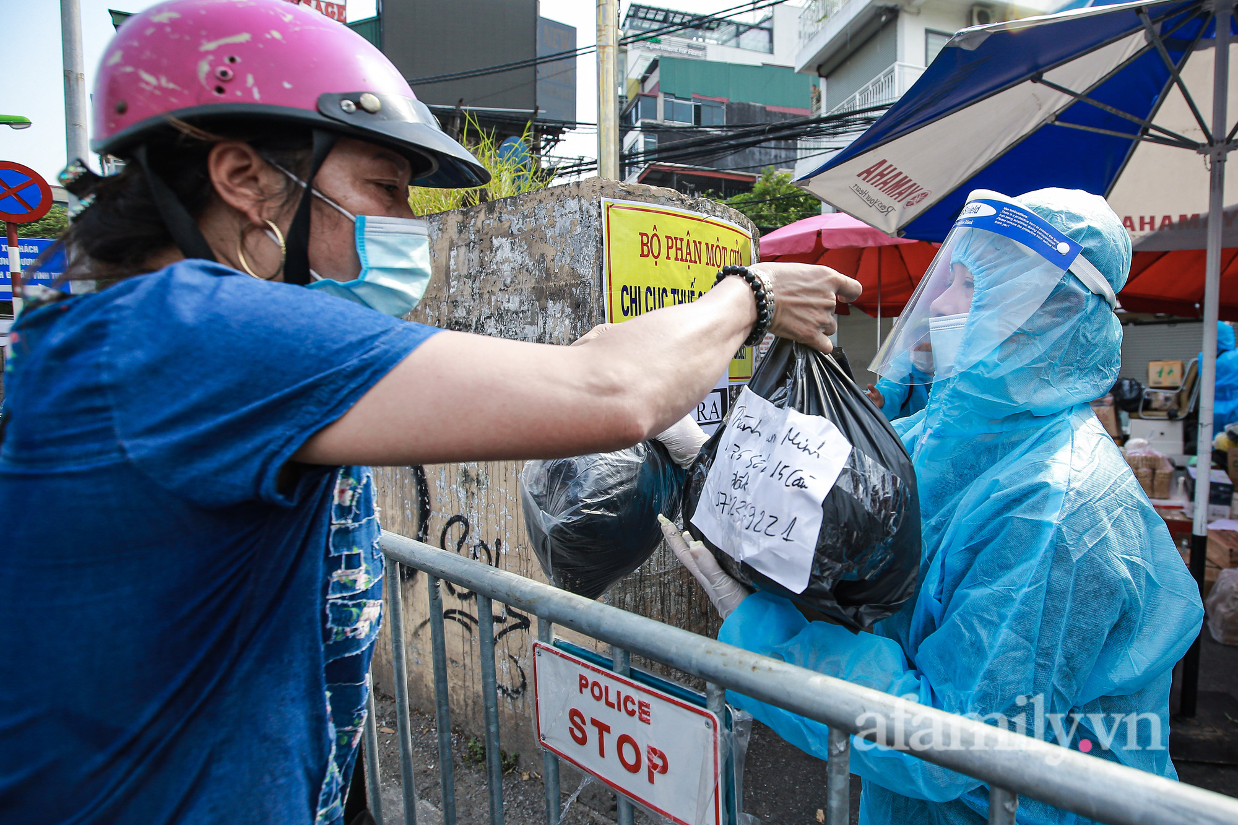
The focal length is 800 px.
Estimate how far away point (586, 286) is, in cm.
128.2
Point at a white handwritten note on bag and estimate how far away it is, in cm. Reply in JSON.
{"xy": [771, 488], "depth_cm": 73.3}
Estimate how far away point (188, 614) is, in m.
0.504
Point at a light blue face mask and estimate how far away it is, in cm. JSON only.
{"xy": [381, 262], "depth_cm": 63.2}
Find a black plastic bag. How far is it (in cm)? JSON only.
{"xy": [849, 507], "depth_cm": 71.3}
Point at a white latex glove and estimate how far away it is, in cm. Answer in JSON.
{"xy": [704, 569], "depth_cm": 87.7}
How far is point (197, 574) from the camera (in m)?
0.498
